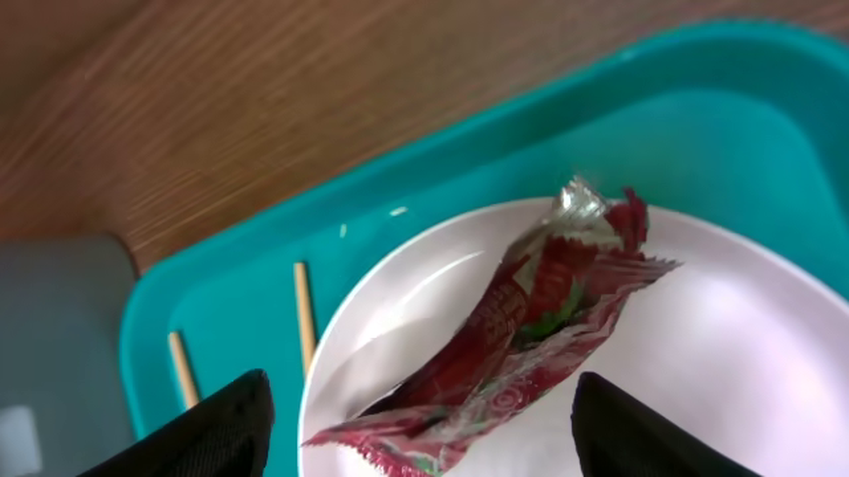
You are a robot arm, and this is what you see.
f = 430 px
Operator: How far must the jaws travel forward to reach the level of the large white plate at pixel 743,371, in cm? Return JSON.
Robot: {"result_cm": 2.7}
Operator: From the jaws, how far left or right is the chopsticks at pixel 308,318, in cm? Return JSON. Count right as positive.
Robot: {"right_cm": -4.8}
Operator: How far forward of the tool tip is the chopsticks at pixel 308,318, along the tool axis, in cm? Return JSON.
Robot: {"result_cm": 7.9}
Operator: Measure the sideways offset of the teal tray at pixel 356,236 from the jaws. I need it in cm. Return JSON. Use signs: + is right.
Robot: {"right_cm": -2.7}
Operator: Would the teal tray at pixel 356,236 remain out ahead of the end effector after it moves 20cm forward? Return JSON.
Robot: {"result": false}
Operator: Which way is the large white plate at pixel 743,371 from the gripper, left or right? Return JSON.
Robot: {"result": "right"}
